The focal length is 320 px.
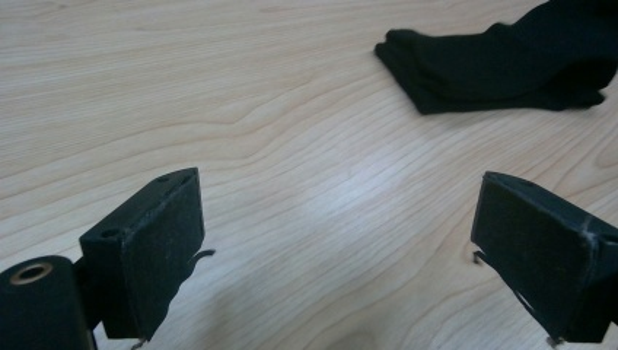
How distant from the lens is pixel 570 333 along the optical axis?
0.06m

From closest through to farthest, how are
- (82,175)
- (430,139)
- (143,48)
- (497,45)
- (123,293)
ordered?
(123,293)
(82,175)
(430,139)
(143,48)
(497,45)

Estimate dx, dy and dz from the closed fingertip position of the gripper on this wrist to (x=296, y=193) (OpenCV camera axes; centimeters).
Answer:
(-1.6, 0.2, 2.8)

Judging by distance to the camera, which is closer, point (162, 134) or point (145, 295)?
point (145, 295)

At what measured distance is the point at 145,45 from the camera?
7.76 inches

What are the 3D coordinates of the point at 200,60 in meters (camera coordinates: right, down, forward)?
(-0.066, -0.070, 0.194)

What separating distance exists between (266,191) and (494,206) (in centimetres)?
8.7

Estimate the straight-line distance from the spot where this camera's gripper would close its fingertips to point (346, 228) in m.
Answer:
0.03

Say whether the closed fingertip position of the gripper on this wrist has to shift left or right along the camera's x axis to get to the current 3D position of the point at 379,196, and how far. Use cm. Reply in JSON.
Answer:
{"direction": "right", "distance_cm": 2.2}

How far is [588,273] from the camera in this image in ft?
0.20

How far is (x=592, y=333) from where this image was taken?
0.201ft

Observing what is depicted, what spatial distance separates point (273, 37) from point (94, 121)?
0.13 m

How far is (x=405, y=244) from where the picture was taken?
0.427 ft

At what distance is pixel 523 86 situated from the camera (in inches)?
8.03

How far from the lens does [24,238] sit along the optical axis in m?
0.11

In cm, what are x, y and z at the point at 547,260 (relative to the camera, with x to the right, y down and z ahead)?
(5.3, 1.9, 6.9)

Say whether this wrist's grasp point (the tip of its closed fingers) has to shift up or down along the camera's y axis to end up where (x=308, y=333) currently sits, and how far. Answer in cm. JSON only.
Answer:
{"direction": "down", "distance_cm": 4.6}

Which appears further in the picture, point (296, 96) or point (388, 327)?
point (296, 96)

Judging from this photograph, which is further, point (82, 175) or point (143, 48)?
point (143, 48)

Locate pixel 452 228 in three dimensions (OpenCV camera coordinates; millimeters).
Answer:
(64, 24, 138)

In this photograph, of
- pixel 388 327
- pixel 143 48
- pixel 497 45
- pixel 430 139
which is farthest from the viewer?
pixel 497 45

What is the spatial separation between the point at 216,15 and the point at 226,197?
16.2 cm

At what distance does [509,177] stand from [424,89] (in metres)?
0.12

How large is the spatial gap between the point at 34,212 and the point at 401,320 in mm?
143

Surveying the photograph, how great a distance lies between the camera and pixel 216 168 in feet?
0.47

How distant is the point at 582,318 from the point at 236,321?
3.58 inches

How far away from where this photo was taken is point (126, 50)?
0.19m
